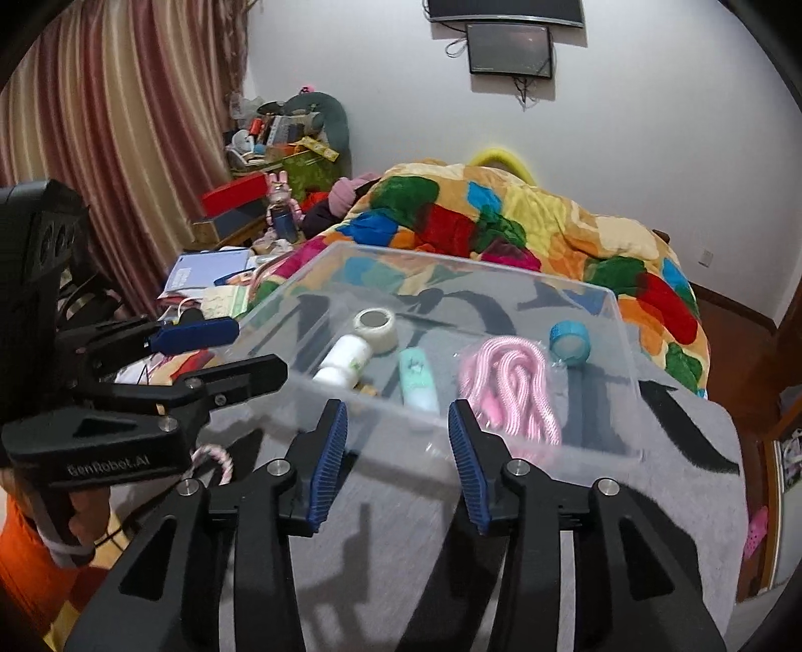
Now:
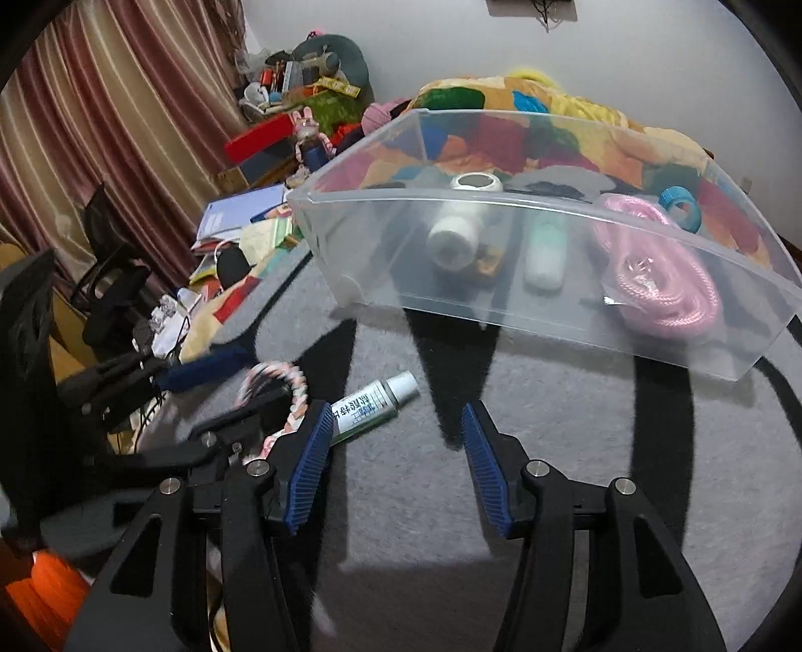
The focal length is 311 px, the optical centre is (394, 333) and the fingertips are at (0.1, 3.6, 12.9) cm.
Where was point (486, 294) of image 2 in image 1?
[357, 426]
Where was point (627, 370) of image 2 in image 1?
[452, 500]
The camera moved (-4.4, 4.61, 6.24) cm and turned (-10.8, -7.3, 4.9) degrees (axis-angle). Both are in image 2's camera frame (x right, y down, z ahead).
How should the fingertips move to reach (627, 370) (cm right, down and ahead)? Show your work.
Same point in image 1: (452, 500)
Lens distortion: too large to triangulate
Estimated depth: about 11.5 cm
Right of the camera: about 11.0 cm
Down from the camera: about 1.8 cm
Offset = (right, down, depth) - fingertips = (11.0, 1.8, 11.5) - (0.1, 3.6, 12.9) = (10.9, -1.8, -1.4) cm
Is that point where the fingertips would close? no
